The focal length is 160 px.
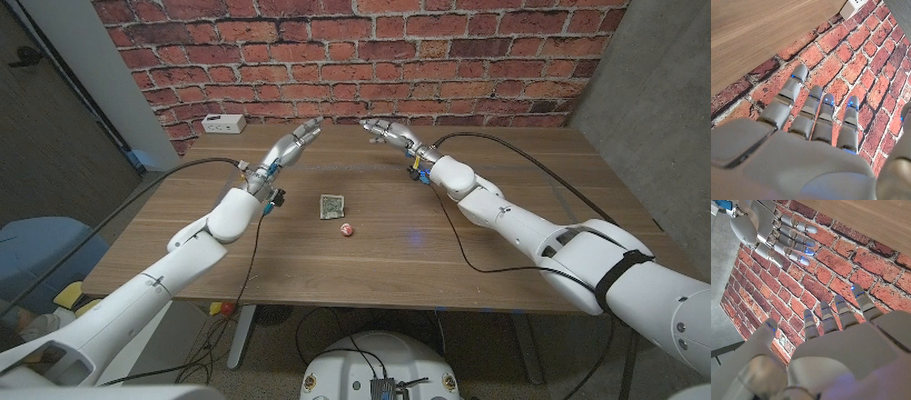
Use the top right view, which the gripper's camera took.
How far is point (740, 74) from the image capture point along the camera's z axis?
40.8 cm

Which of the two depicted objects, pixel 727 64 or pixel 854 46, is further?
pixel 854 46

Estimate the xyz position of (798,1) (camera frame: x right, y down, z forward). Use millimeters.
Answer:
(-21, -187, 341)

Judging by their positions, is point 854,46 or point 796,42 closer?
point 796,42

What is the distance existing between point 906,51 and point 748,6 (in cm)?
80.5

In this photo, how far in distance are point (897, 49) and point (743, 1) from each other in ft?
2.464

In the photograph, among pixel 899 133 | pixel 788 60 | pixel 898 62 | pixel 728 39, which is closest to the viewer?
pixel 728 39

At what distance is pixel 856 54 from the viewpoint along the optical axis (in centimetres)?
62.1

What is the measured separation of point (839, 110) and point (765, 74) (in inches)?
9.33

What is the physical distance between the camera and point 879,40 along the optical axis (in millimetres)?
710

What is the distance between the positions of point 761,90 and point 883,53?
55.8cm

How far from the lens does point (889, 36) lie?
2.460 feet

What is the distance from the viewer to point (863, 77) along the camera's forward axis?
59.2cm

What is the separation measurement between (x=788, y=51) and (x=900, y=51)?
0.591m

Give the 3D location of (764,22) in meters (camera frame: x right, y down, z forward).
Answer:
(-0.079, -0.129, 0.307)

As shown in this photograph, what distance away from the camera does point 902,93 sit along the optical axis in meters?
0.654

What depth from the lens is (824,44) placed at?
0.574 m

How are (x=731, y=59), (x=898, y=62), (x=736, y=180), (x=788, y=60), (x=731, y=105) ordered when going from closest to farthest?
(x=736, y=180) → (x=731, y=59) → (x=731, y=105) → (x=788, y=60) → (x=898, y=62)

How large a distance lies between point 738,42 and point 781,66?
0.591 ft

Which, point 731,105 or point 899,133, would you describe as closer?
point 731,105

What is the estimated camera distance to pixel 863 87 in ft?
1.888

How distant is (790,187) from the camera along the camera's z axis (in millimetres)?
54

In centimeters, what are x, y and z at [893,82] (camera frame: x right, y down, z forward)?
(37.4, -7.2, 65.4)
